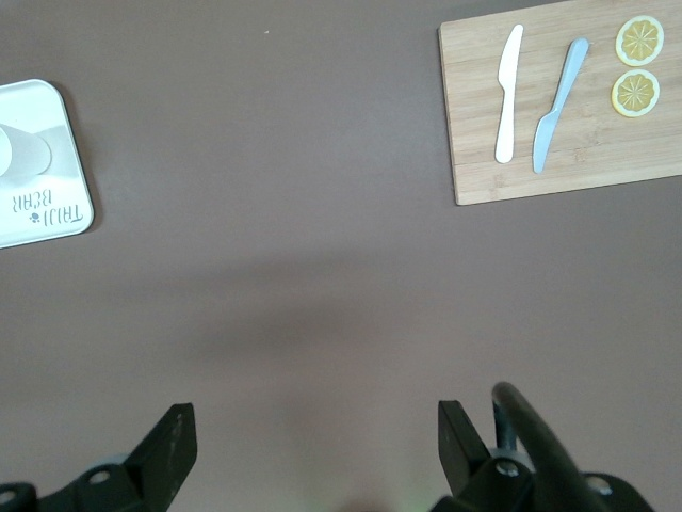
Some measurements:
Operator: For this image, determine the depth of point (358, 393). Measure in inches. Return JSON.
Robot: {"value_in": 25.0}
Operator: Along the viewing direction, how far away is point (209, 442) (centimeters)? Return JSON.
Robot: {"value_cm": 66.0}
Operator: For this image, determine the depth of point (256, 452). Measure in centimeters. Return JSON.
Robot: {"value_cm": 66.0}
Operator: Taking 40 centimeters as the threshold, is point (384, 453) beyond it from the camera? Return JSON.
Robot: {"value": true}
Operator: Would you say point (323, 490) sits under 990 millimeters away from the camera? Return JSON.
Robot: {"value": true}
